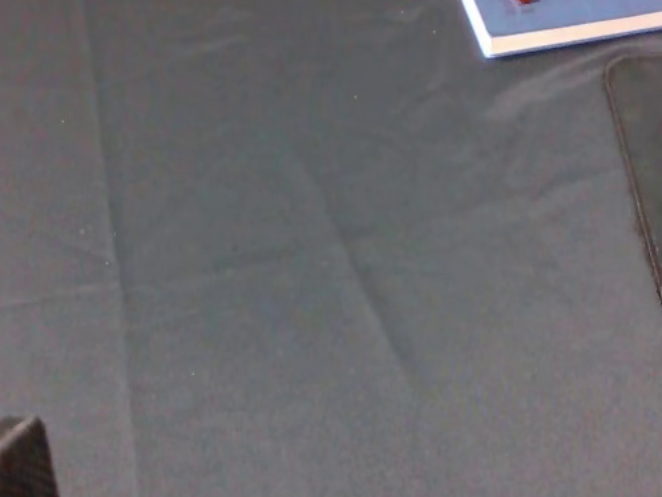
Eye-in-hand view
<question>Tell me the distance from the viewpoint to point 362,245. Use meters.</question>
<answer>0.420</answer>
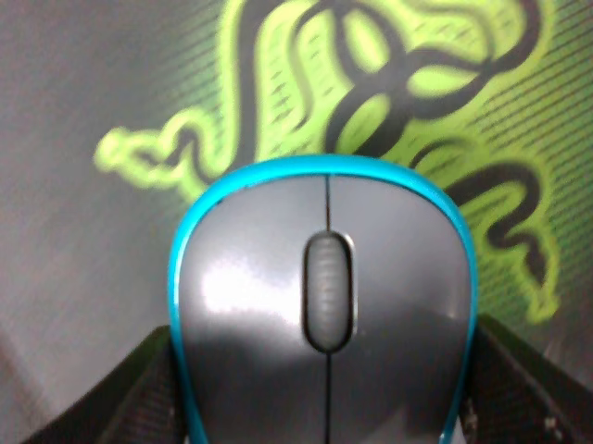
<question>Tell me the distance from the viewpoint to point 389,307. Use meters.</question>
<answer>0.100</answer>
